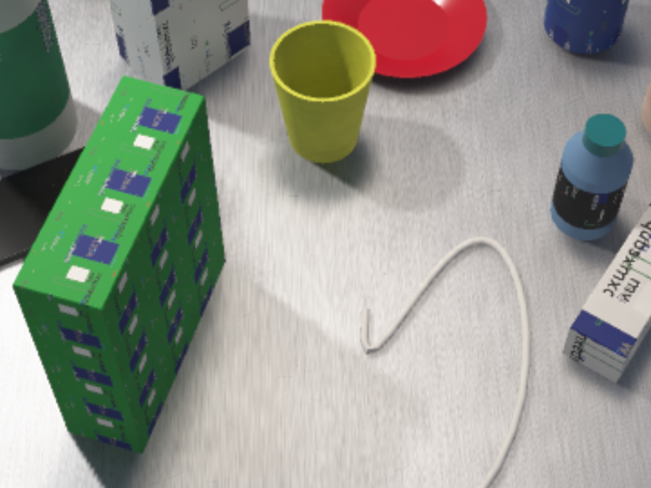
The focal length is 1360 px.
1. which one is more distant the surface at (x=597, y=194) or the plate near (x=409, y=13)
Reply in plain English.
I'd go with the plate near (x=409, y=13).
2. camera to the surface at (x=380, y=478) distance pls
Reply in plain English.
About 93.5 centimetres from the camera.
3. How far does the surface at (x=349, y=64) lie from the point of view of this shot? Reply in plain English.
Somewhere near 105.9 centimetres.
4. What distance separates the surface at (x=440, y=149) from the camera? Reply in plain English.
Roughly 108.8 centimetres from the viewpoint.
